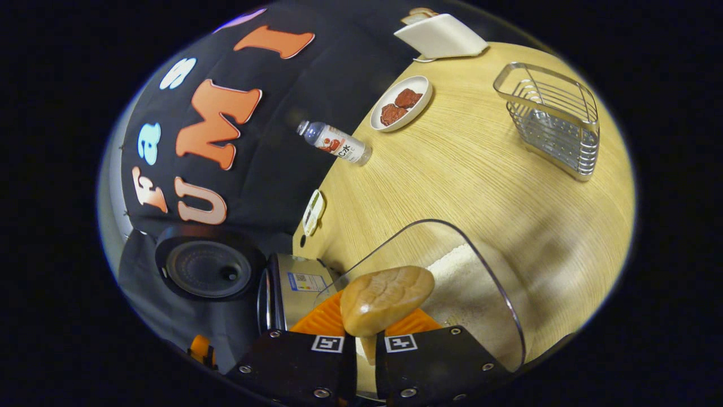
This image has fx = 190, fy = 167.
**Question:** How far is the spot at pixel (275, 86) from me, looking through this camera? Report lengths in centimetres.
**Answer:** Approximately 42.5 centimetres.

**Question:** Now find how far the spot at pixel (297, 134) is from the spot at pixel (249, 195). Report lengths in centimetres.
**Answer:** ~36.6 centimetres

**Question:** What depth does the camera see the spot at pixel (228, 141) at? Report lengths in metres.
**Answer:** Roughly 0.493 metres from the viewpoint.

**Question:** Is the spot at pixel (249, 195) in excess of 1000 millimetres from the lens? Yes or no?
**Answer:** No

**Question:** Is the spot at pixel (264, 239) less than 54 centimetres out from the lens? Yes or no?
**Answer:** No

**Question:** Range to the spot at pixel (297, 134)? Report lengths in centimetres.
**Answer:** About 58.3 centimetres from the camera.

